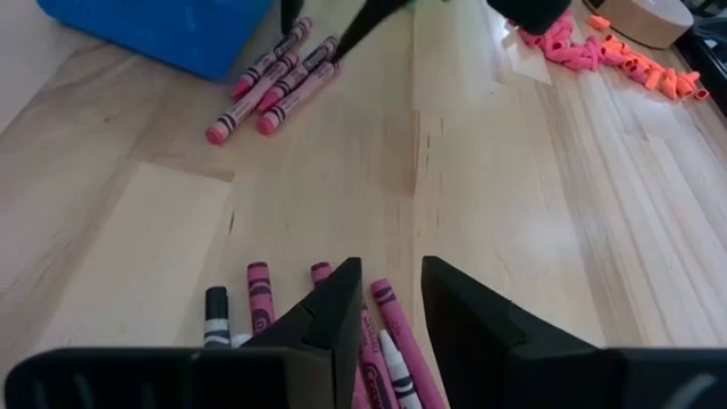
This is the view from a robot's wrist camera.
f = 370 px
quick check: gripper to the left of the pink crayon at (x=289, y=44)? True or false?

false

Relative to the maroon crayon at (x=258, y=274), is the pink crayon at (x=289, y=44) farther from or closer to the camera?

farther

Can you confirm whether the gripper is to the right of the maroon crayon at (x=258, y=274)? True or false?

true

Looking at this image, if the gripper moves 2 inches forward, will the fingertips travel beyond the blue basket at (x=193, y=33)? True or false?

false

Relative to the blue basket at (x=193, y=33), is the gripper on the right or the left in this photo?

right

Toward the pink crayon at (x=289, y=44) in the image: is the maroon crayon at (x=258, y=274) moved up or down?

up

